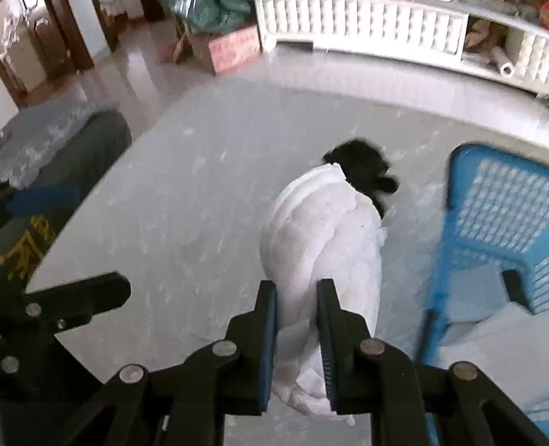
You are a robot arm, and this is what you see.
How far into the scene is the grey marbled table located at 175,190, counting from the camera? Use a full sentence.
In this image, the depth of the grey marbled table located at 175,190 is roughly 16.8 inches.

Looking at this photo, what's the depth of the spot at 178,96? Use a full sentence.
The spot at 178,96 lies at roughly 57.0 inches from the camera.

Measure the straight-line distance from the spot at 214,70 to the spot at 202,265. Use a full sentence.
The spot at 214,70 and the spot at 202,265 are 55.4 inches apart.

Out of the spot at 528,115 and the spot at 202,265, which one is the farther away? Use a full sentence.
Of the spot at 528,115 and the spot at 202,265, the more remote from the camera is the spot at 528,115.

Checking: how far is the spot at 348,101 from my camera right now? Use a full sentence.
The photo places the spot at 348,101 at a depth of 19.5 inches.

Quick one: depth of the spot at 214,70? Use a full sentence.
By my estimate, the spot at 214,70 is 56.8 inches from the camera.

